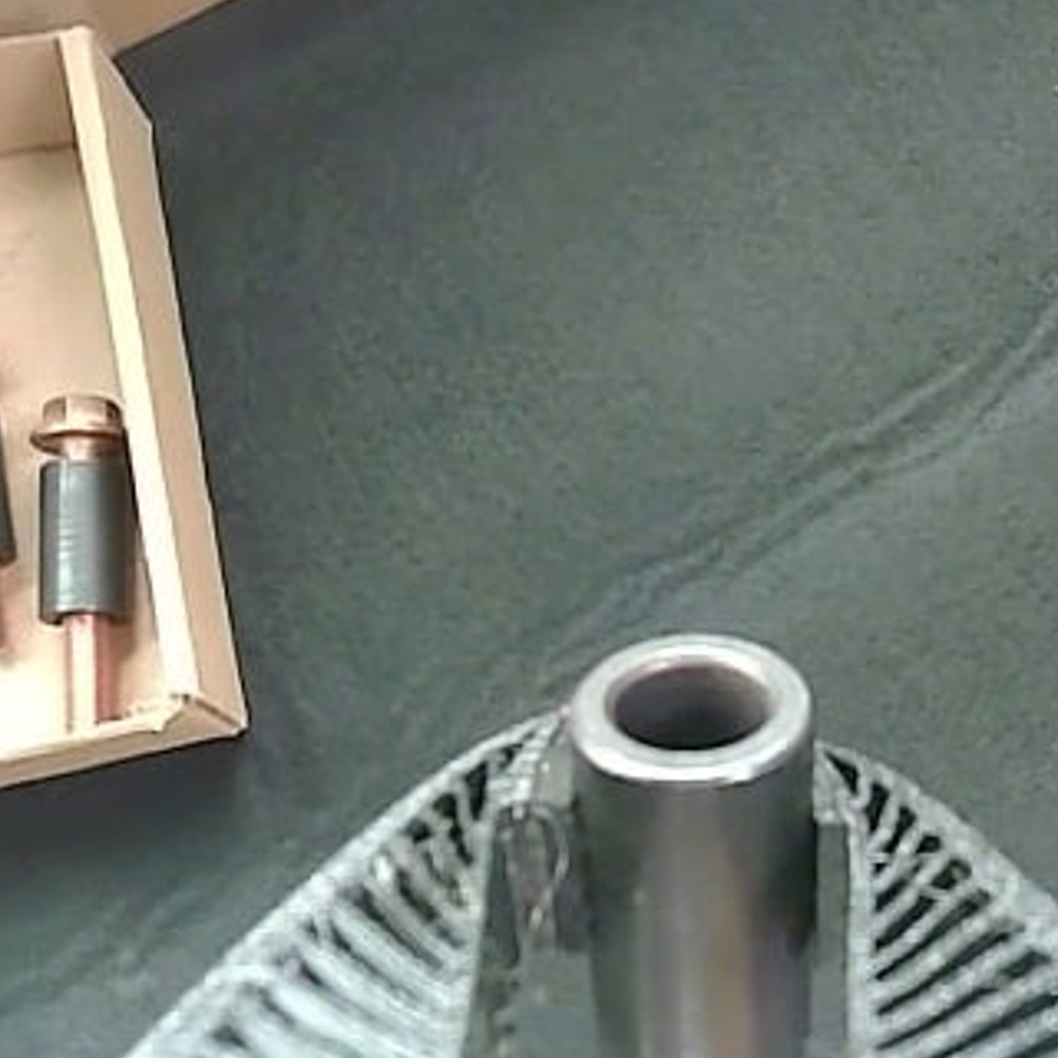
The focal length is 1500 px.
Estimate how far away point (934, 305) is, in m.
0.356
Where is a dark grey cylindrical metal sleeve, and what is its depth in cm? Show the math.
Pixel: (695, 927)
Endpoints: (587, 879), (815, 872)
Apparent size = √((815 - 587)² + (879 - 872)²) = 228 px
Real size ≈ 1.8 cm
Distance = focal length · real size / apparent size = 1500 · 1.8 / 228 = 11.8 cm
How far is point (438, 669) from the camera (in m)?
0.329
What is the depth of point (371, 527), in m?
0.339
